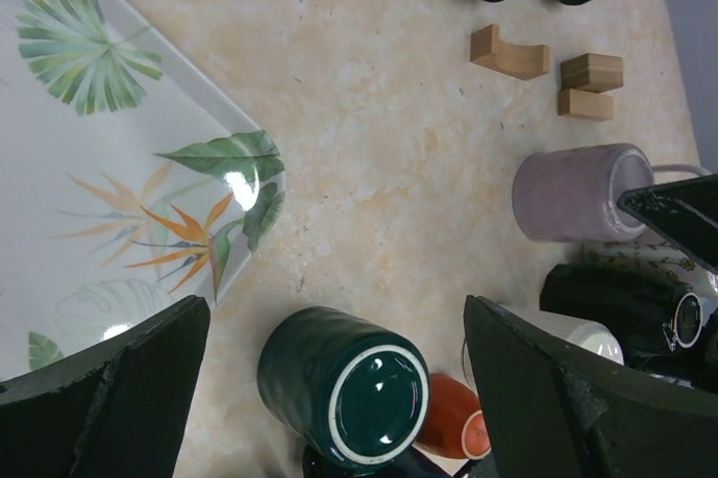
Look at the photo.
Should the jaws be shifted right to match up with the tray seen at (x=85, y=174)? no
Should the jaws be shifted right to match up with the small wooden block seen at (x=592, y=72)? yes
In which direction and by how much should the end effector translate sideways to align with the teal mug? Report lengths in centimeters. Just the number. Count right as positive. 0.4
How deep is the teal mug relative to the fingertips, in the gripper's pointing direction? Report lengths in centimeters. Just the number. 2.7
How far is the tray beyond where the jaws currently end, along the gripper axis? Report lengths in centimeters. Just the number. 11.3
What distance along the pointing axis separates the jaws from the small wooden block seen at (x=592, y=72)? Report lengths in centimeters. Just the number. 33.3
